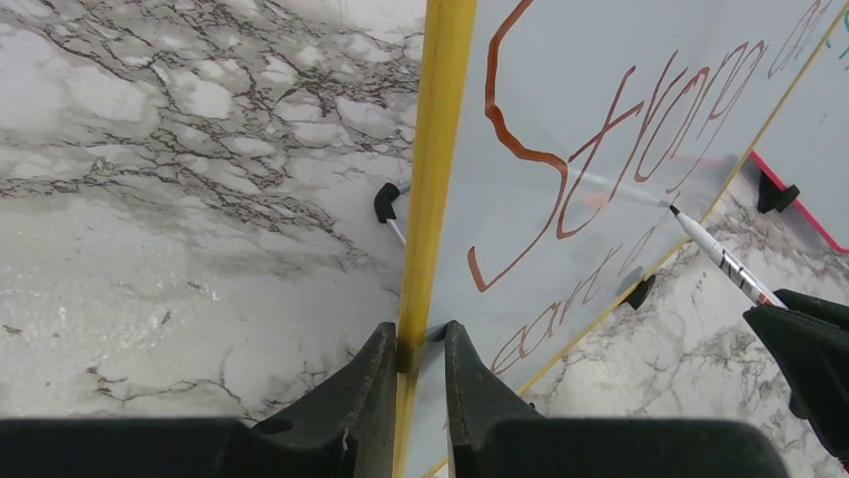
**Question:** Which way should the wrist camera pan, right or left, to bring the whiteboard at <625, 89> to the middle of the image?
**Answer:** Right

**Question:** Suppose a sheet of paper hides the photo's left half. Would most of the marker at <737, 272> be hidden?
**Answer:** No

